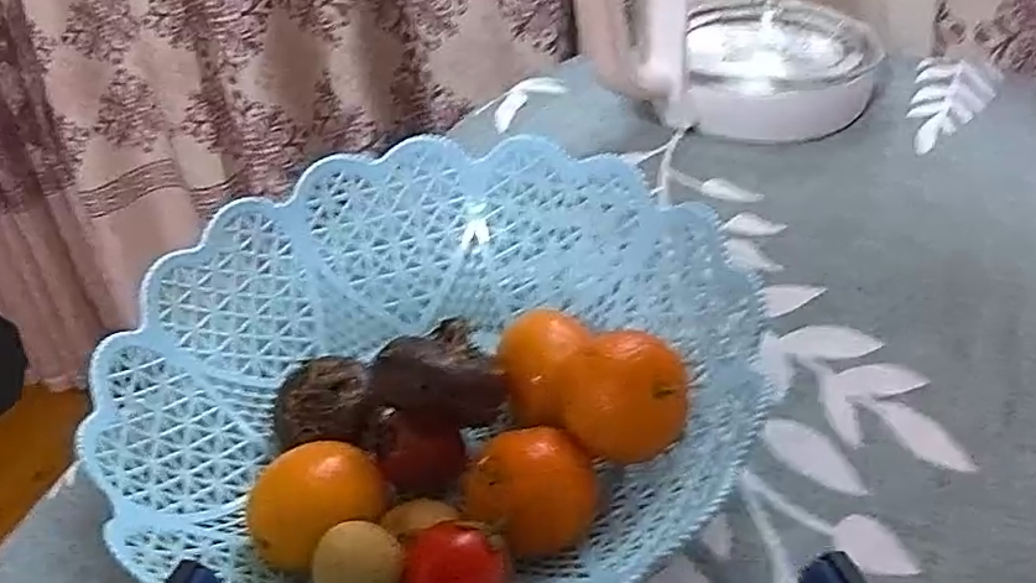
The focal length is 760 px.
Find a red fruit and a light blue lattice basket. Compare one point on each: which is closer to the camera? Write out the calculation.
Red fruit: at (454, 570), depth ≈ 19.1 cm
Light blue lattice basket: at (270, 228), depth ≈ 29.4 cm
Depths: 19.1 < 29.4
Answer: red fruit
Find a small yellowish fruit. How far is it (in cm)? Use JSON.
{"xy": [354, 570], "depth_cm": 19.2}
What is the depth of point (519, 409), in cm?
24.3
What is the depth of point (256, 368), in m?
0.281
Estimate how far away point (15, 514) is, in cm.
126.5
